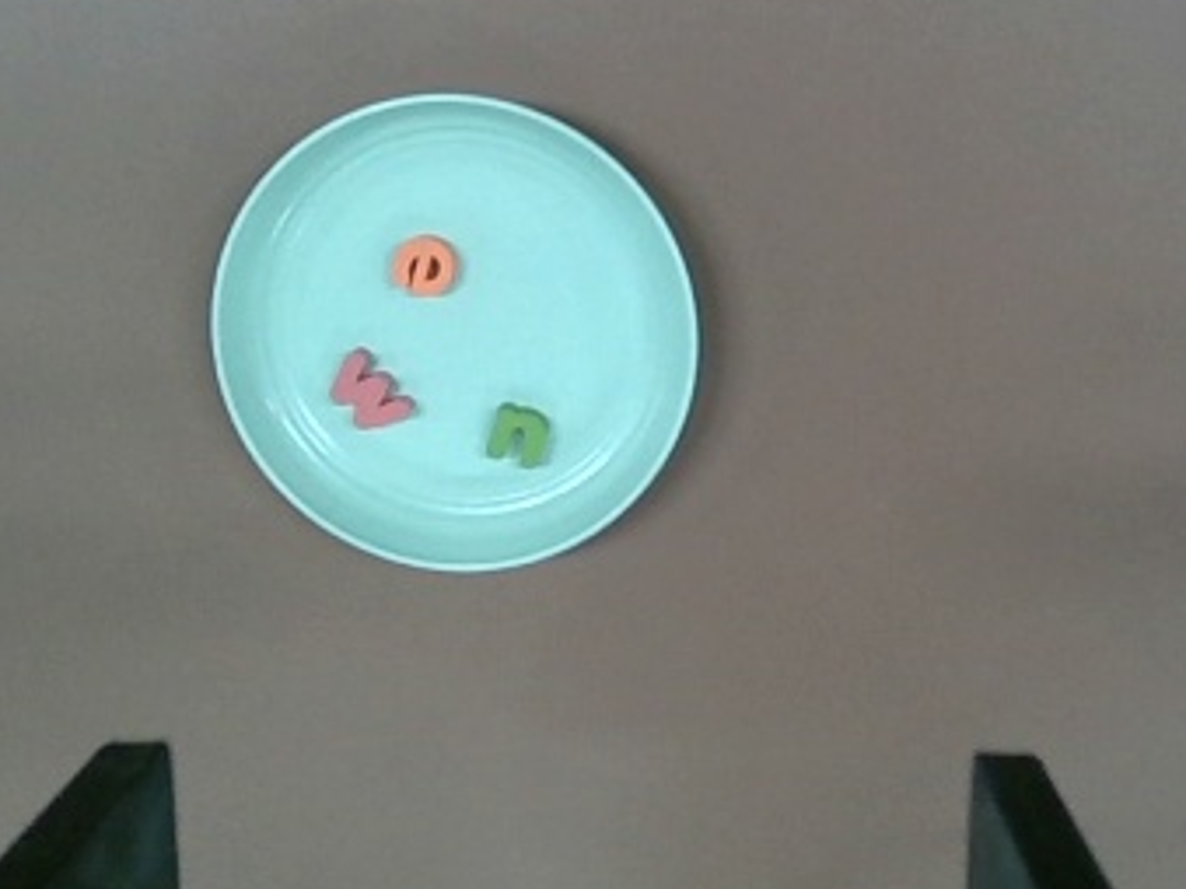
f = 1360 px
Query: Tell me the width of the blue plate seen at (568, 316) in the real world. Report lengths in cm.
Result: The blue plate seen at (568, 316): about 19.7 centimetres.
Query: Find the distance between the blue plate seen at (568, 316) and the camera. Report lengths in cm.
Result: Looks like 56.0 centimetres.
